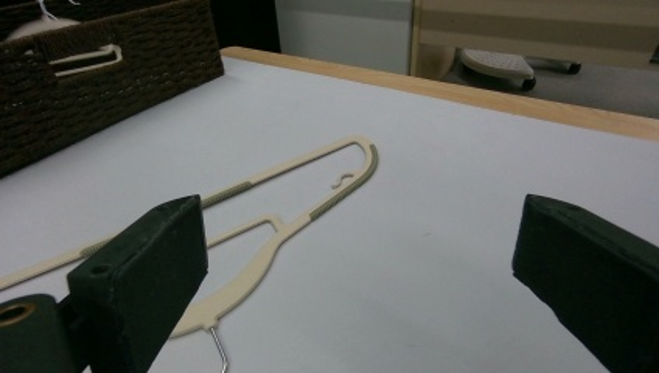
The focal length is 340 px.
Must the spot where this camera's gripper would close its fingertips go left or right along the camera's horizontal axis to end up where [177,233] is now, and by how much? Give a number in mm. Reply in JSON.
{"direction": "left", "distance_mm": 43}

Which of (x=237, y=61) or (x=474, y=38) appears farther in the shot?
(x=474, y=38)

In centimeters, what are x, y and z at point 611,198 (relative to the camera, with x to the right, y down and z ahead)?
(23.0, 1.0, 27.2)

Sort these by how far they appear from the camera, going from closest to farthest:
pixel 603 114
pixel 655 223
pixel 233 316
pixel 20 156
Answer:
1. pixel 233 316
2. pixel 655 223
3. pixel 20 156
4. pixel 603 114

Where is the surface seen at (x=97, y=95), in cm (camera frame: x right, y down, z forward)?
(-28.7, -11.2, 41.6)

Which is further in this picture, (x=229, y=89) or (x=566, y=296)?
(x=229, y=89)

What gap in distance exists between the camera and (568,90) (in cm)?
163.2

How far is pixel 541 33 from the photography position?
1.18m

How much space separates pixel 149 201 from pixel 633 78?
222.1 cm

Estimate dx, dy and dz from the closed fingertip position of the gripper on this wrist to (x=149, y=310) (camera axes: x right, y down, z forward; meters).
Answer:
(-0.044, 0.018, -0.046)

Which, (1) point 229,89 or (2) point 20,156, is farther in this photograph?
(1) point 229,89

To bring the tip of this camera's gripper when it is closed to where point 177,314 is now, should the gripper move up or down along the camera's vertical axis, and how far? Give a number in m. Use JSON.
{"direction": "down", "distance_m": 0.023}

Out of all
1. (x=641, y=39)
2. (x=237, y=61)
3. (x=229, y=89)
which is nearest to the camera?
(x=229, y=89)

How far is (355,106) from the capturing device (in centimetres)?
43.4

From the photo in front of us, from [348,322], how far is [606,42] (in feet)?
4.51

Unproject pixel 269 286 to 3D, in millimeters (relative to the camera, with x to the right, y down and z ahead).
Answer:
(-42, 71, 237)

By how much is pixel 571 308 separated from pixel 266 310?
18.4 centimetres

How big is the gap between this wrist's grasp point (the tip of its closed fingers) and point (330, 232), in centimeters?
16.2

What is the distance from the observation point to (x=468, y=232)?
258 millimetres

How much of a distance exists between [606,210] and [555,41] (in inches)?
47.17

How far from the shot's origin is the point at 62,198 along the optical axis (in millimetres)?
335

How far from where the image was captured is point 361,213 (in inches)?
11.20

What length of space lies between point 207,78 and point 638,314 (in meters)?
0.57

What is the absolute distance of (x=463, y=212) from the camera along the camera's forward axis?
275mm

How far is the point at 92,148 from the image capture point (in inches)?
16.04

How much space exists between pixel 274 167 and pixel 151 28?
0.28 metres

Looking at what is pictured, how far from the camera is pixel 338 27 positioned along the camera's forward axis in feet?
5.15
